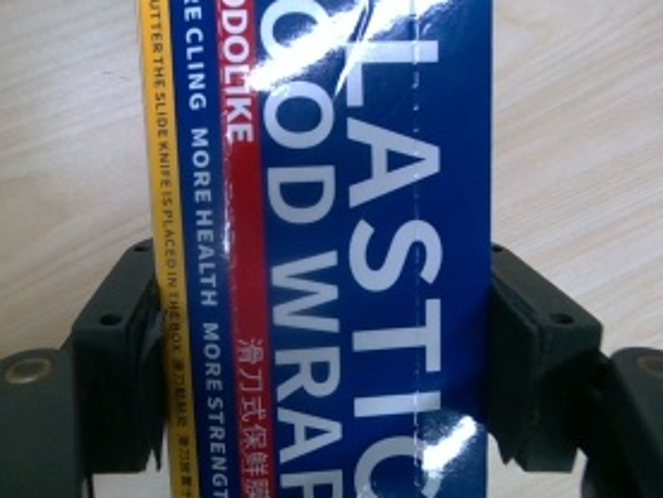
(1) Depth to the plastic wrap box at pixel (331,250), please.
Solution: 8.4 centimeters
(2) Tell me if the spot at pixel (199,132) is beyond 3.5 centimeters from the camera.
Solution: yes
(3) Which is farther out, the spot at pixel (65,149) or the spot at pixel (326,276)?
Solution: the spot at pixel (65,149)
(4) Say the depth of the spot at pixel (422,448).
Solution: 9.1 centimeters
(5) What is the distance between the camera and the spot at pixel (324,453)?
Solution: 8.8 centimeters
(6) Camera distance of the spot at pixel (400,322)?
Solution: 8.7 centimeters
